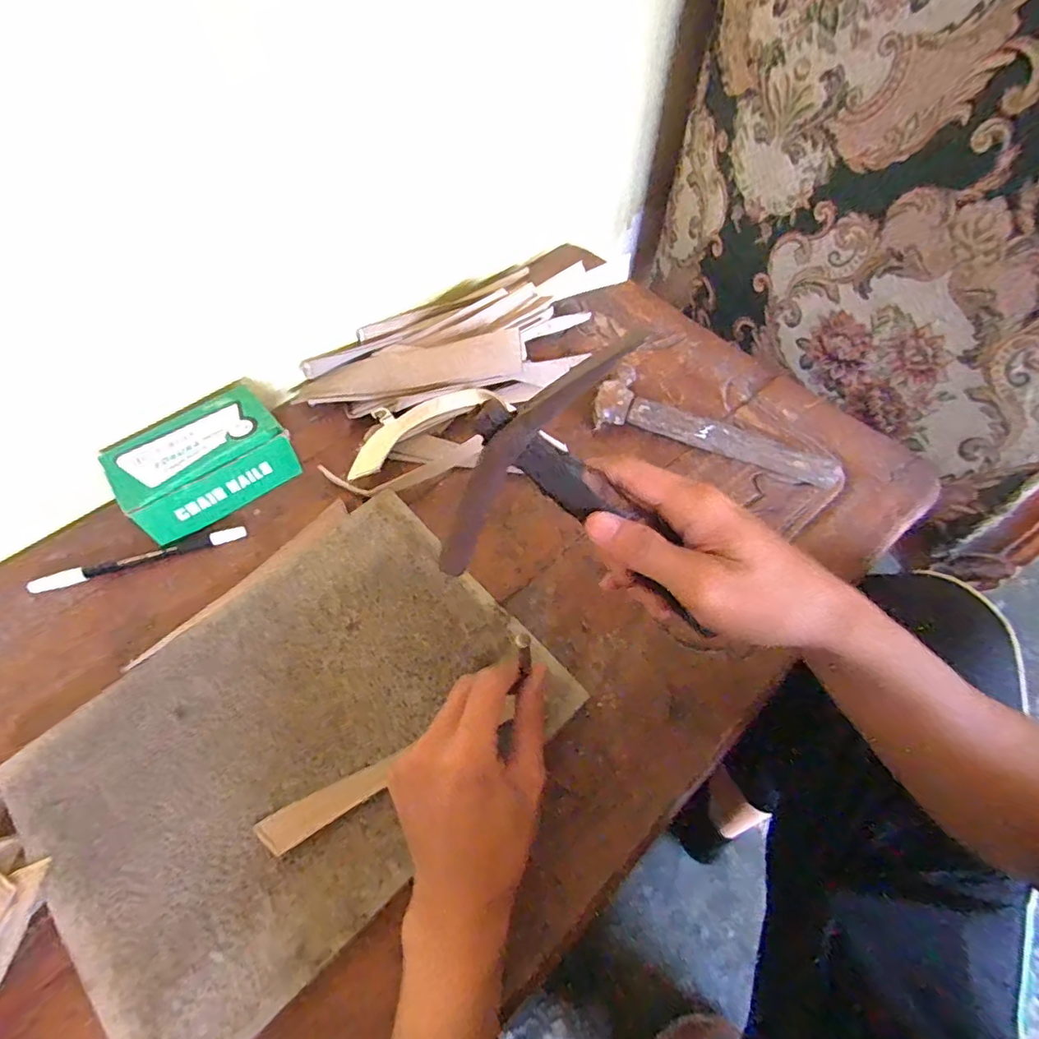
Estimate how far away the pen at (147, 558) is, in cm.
40.5
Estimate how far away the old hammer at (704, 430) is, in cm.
47.6
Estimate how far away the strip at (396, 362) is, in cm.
48.5
